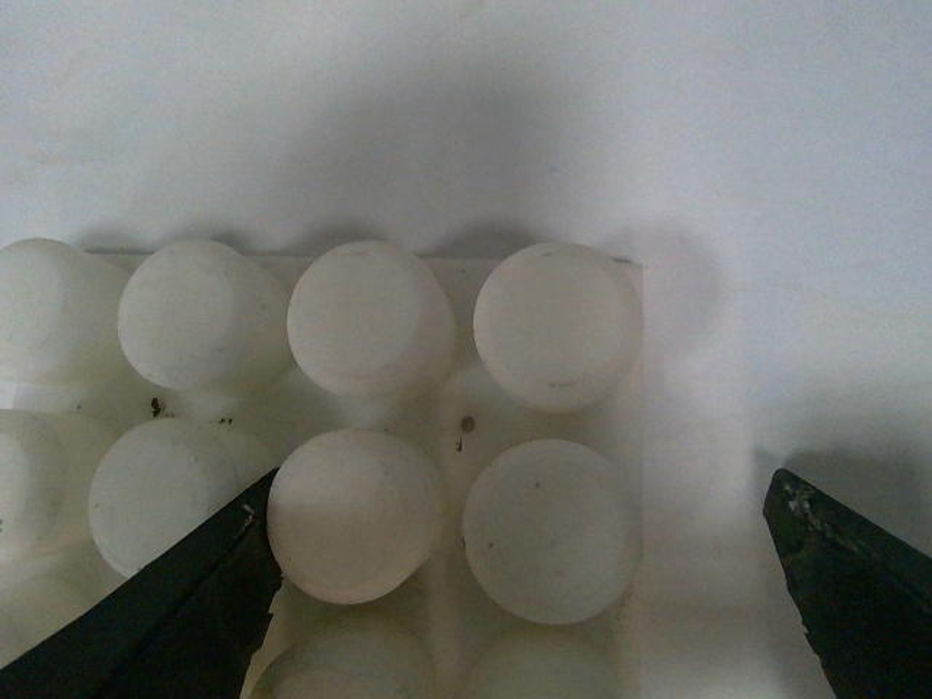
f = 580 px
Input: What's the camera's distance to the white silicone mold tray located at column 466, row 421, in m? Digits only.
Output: 0.106
